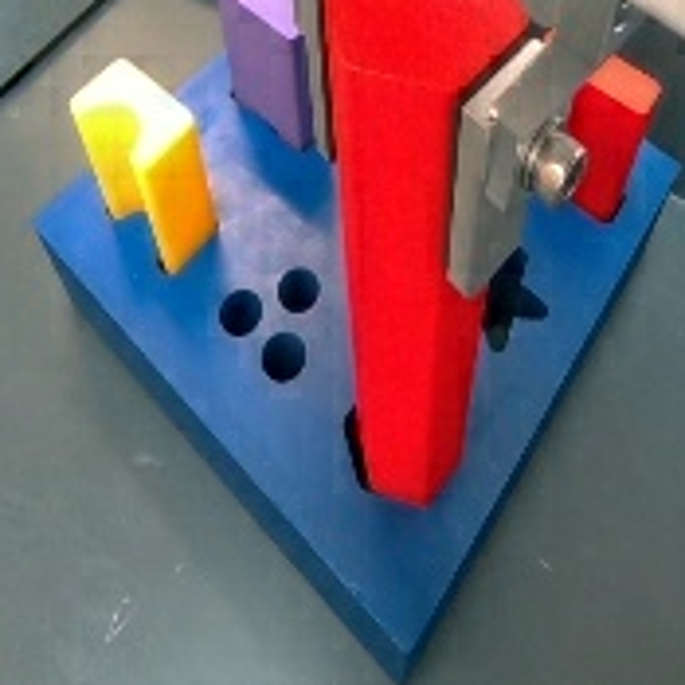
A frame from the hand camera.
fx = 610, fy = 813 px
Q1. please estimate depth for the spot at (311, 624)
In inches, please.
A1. about 10.5 in

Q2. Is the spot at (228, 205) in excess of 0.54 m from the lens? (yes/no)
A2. no

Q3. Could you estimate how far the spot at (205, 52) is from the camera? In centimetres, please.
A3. about 42.2 cm

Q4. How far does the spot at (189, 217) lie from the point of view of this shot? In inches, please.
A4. about 10.7 in

